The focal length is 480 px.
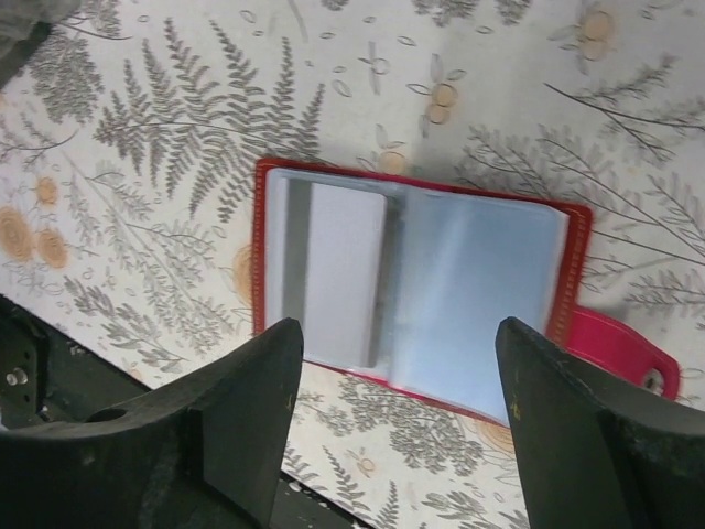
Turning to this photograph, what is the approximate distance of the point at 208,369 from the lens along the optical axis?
105 millimetres

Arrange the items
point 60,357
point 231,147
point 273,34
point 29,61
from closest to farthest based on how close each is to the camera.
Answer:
1. point 273,34
2. point 231,147
3. point 29,61
4. point 60,357

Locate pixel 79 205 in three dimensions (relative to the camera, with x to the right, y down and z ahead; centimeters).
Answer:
(-17.1, -3.7, 31.9)

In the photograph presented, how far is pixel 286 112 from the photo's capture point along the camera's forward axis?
0.232m

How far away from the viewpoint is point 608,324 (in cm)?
18.1

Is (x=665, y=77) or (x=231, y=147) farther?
(x=231, y=147)

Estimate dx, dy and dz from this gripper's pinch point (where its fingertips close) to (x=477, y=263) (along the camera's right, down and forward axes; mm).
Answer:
(37, -20, 44)

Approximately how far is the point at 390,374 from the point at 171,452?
16.8 cm

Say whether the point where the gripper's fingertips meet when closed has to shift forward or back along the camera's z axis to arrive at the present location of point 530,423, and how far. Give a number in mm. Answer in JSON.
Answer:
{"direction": "back", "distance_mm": 42}

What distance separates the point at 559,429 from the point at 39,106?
13.78 inches

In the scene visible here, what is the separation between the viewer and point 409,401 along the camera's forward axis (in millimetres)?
239

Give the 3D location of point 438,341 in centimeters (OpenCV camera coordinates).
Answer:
(3.9, 3.4, 21.0)

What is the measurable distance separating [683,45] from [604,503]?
160 mm

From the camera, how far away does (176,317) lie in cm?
30.3

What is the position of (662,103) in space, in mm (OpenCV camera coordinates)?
(110, -58, 159)

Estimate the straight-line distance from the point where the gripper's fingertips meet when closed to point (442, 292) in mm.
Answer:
61

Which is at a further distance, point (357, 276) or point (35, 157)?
point (35, 157)

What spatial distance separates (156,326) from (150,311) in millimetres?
11

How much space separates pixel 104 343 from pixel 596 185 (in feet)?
1.062

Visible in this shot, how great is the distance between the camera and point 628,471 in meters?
0.059

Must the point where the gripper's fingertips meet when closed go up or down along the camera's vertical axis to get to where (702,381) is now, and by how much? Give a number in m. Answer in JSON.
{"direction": "down", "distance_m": 0.026}

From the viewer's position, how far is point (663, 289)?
0.564 feet

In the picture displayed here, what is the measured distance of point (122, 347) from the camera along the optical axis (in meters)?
0.335

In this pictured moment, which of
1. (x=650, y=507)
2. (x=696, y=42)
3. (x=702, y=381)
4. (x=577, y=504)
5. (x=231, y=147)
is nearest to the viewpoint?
(x=650, y=507)

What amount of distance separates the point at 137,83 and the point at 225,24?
0.068 metres

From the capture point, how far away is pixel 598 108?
0.555 ft

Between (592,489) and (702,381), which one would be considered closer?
(592,489)
